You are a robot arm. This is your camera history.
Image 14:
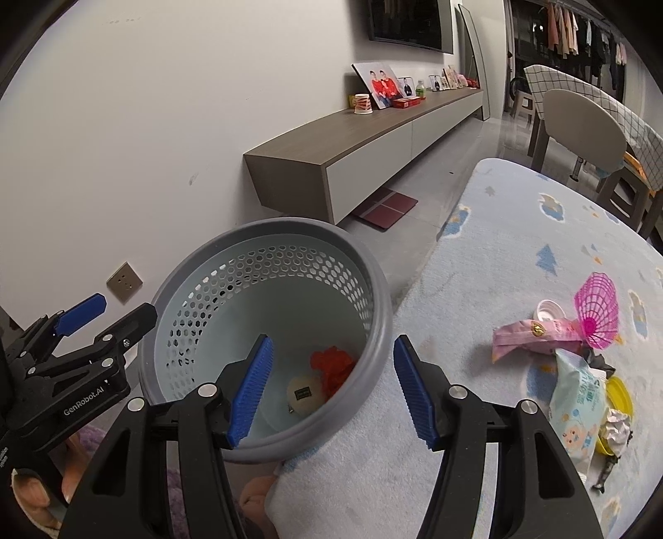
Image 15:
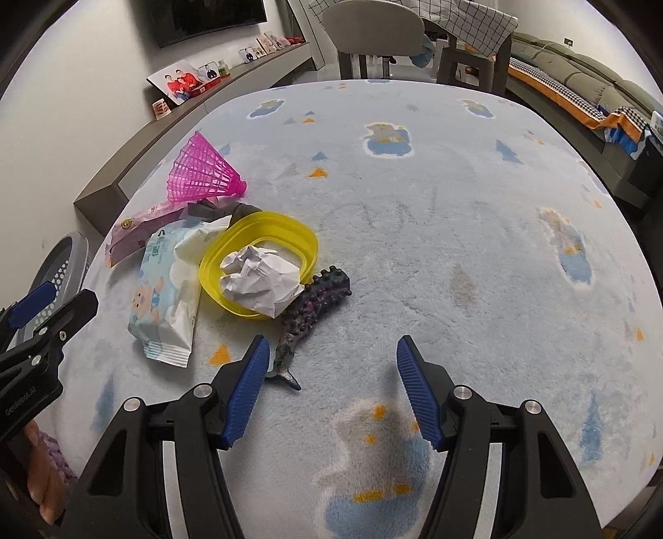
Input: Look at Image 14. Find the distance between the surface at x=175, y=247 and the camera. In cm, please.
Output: Close to 64.1 cm.
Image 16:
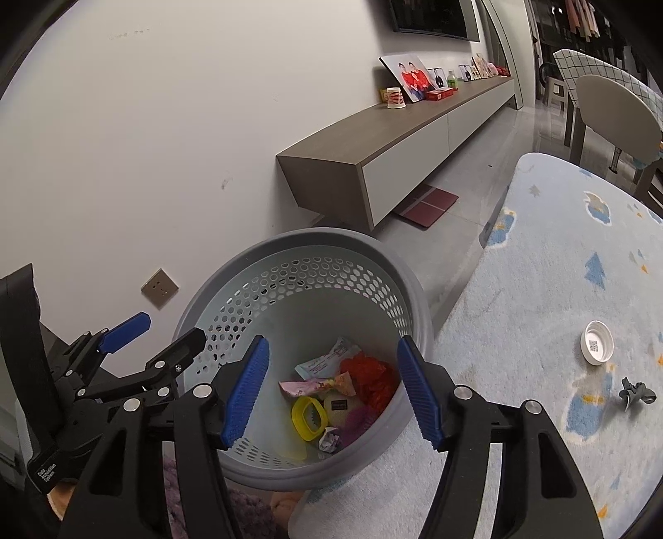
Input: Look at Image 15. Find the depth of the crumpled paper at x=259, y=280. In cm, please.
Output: Depth: 12.8 cm.
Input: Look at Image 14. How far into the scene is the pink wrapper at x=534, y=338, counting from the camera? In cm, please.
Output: 14.9 cm or so.
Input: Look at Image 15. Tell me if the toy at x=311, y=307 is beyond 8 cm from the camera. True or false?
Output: True.
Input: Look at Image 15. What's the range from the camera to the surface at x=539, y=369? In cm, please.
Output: 10.9 cm.
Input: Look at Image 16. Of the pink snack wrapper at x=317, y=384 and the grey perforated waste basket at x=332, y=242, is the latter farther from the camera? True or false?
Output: False.
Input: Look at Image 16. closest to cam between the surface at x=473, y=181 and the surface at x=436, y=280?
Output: It's the surface at x=436, y=280.
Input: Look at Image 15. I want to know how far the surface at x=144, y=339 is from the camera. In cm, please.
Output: I'd say 12.7 cm.
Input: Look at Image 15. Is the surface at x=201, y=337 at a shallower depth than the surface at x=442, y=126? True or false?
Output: True.
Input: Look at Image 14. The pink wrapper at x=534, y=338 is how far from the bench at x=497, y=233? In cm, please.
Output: Close to 17.0 cm.
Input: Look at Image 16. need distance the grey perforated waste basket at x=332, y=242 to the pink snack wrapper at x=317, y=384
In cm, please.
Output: ~22.1 cm
